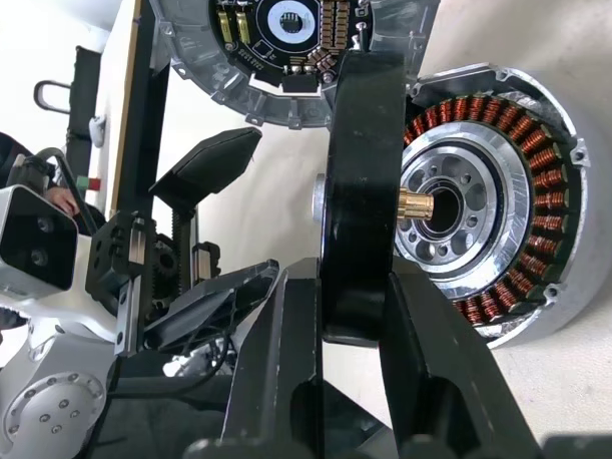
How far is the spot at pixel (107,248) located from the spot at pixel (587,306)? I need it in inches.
8.0
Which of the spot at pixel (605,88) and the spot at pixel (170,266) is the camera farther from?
spot at pixel (170,266)
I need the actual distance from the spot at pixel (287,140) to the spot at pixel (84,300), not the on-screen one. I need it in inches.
6.2
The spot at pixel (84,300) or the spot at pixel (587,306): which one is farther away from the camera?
spot at pixel (84,300)
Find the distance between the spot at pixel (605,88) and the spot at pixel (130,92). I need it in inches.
40.3
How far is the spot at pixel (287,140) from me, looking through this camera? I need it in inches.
10.6
